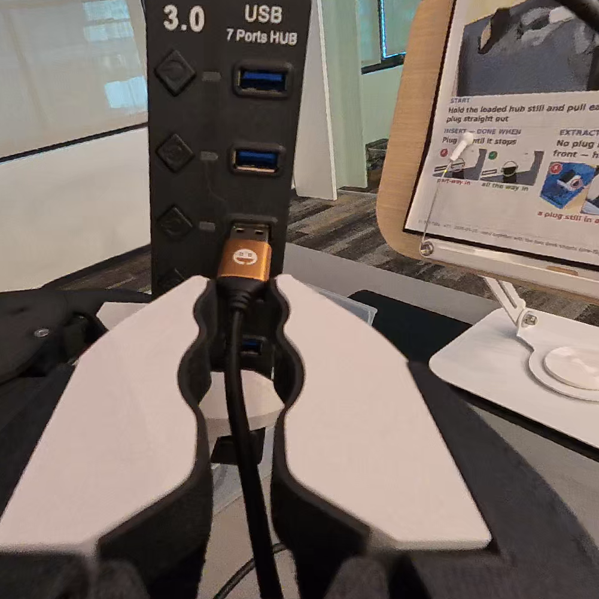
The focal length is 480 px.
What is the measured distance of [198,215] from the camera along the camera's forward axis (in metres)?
0.15

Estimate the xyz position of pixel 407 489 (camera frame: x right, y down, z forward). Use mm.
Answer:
(15, 28, 73)

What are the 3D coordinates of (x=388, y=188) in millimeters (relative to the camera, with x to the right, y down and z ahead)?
(78, -102, 461)

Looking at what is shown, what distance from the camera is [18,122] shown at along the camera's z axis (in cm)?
245.2

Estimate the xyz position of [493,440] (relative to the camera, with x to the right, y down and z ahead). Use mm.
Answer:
(31, 23, 83)

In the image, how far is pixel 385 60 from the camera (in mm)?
4290

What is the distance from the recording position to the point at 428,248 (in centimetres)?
41.6

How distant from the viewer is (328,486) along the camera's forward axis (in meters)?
0.07

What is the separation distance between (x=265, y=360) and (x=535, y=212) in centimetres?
27.5

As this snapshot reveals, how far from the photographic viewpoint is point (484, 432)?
0.08 m

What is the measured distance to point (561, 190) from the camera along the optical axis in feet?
1.18

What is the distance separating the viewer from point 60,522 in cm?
6.2

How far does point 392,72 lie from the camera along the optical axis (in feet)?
14.11
